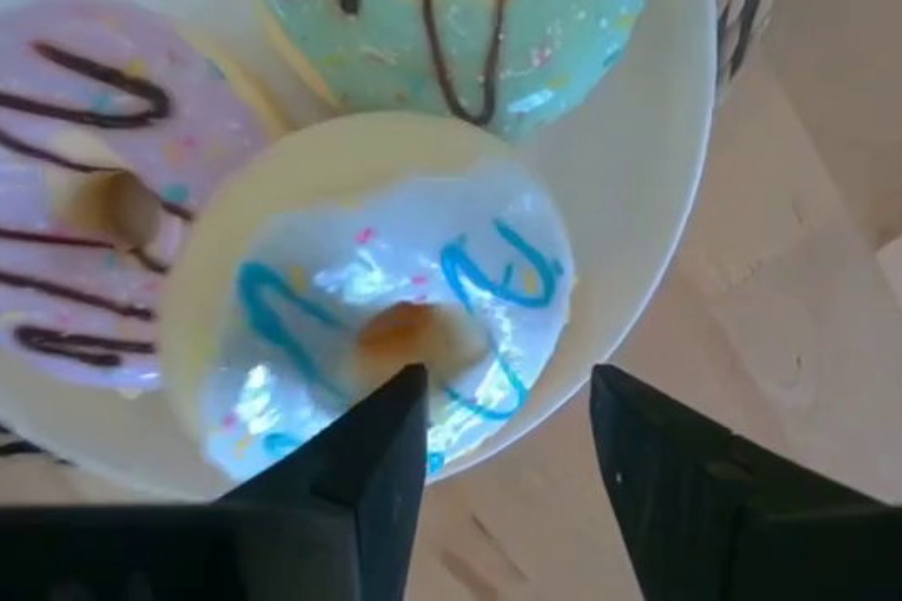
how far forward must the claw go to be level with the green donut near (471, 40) About 0.5 inches
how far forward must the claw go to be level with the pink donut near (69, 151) About 0.4 inches
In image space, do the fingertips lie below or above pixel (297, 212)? Below
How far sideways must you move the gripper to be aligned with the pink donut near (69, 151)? Left: 3.5 inches
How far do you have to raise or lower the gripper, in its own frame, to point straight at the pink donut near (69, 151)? Up: 1.8 inches
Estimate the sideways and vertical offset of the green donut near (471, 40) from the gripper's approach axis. Left: 0.4 inches, up: 2.6 inches
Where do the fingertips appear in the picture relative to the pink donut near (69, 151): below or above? Below
